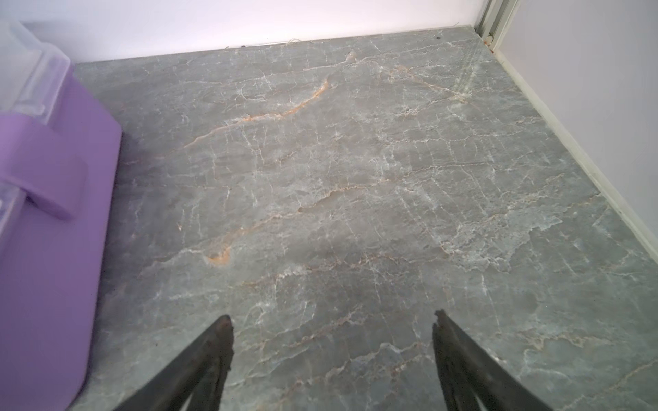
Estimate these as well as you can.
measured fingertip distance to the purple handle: 21 centimeters
